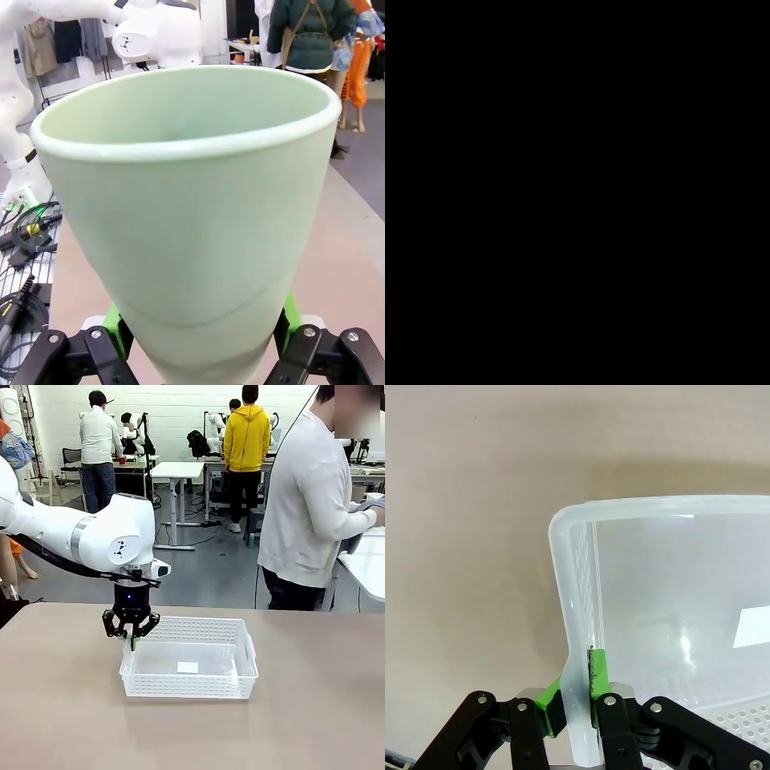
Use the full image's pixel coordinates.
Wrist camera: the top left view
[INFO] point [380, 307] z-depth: 38.8 centimeters
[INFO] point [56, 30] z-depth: 295.5 centimeters
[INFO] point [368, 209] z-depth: 174.1 centimeters
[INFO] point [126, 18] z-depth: 53.5 centimeters
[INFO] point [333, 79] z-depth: 195.6 centimeters
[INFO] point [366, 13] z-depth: 149.0 centimeters
